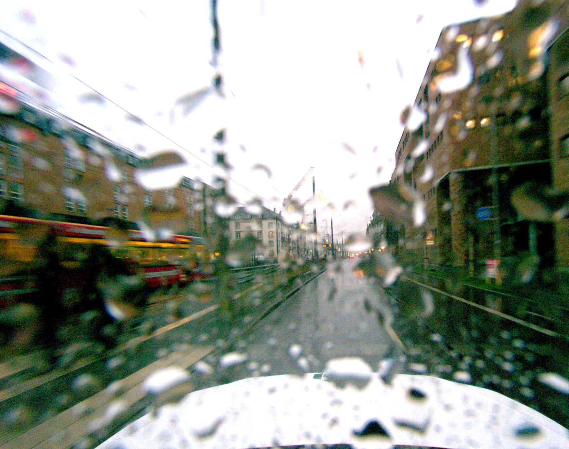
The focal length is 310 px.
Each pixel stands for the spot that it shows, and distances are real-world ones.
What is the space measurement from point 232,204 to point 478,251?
1130 inches

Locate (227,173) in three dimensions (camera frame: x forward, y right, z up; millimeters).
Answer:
(8031, -1287, 1195)

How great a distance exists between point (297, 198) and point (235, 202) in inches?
481

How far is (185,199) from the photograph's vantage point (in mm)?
72037

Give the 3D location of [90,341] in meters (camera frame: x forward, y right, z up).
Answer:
(4.98, -2.80, -1.72)

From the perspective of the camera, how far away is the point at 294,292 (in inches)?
497

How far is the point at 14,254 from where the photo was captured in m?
10.2

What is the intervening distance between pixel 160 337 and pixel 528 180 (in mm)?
29722

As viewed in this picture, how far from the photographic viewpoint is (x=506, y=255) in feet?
85.9

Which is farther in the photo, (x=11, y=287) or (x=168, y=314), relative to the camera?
(x=11, y=287)

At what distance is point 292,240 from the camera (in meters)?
20.1

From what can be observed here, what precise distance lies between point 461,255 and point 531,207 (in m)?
6.46

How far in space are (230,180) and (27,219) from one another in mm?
7153

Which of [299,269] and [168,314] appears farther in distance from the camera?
[299,269]

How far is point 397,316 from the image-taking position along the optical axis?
24.1 ft

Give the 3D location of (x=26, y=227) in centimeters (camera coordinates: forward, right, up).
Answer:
(1091, -765, -17)

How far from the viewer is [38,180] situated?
41.4m

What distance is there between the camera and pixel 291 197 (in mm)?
20020

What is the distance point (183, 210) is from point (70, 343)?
67968mm

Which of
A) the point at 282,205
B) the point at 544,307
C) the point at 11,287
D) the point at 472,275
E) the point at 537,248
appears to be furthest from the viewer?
the point at 537,248

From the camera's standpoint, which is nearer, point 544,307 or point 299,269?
point 544,307

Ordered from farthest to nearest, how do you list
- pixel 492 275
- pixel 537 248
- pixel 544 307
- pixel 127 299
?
pixel 537 248 > pixel 492 275 > pixel 544 307 > pixel 127 299

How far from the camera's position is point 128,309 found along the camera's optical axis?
210 inches
